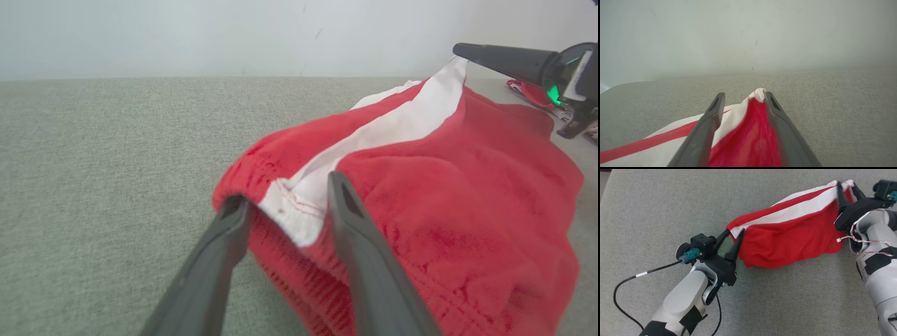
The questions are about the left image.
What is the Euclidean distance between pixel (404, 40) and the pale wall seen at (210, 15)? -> about 36.4 centimetres
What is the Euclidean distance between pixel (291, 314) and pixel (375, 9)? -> about 50.2 centimetres
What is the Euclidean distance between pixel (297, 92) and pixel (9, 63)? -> about 39.2 centimetres
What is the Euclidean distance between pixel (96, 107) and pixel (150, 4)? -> about 22.8 centimetres
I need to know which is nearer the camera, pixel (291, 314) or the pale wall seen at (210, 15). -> pixel (291, 314)
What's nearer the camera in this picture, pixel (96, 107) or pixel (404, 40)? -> pixel (96, 107)
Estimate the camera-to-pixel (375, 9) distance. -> about 46.5 centimetres
